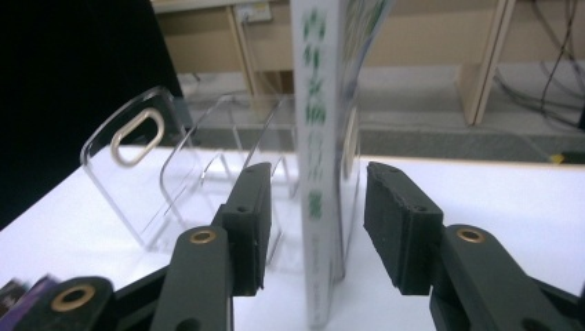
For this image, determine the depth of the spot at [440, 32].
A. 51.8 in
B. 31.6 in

A.

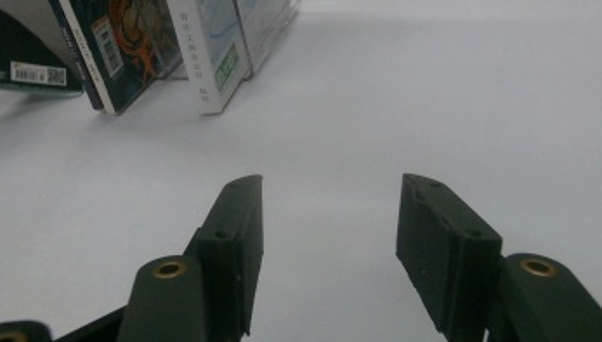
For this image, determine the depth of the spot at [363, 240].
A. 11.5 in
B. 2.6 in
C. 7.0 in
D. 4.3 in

C.

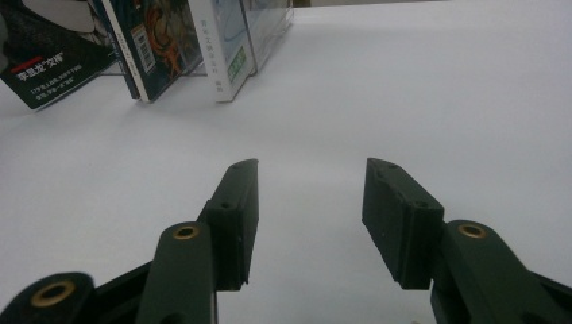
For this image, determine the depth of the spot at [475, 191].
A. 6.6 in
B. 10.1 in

A.

